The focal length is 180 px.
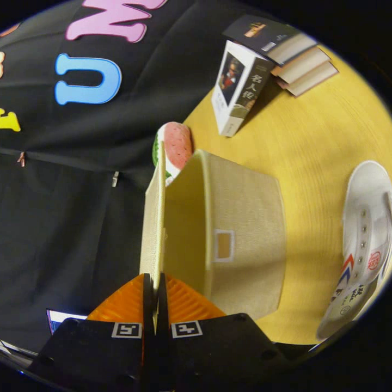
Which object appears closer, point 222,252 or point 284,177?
point 222,252

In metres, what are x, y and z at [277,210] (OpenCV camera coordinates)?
(0.133, 0.024, 0.267)

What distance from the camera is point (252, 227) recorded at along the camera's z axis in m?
0.22

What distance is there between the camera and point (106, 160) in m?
0.97

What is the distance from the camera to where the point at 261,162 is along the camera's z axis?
0.35 m

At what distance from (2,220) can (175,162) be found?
1171 millimetres

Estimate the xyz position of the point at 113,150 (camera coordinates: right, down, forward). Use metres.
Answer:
(-0.455, -0.305, 0.906)

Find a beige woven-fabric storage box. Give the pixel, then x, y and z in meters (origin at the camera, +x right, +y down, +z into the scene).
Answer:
(245, 239), at (0.061, 0.057, 0.203)

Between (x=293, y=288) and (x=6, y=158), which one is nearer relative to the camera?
(x=293, y=288)

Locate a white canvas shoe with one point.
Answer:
(365,239)

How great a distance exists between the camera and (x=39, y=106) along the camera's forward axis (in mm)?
512

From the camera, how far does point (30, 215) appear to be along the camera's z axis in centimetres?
71.9

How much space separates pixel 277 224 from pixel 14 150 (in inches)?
59.95

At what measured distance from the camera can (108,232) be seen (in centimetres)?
90.8

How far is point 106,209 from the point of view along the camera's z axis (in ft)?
3.10

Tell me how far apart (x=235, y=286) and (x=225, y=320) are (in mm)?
119

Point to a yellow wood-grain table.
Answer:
[314, 147]

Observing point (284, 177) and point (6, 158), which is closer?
point (284, 177)

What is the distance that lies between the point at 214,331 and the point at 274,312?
27.3cm

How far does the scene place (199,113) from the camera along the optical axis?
0.63 metres
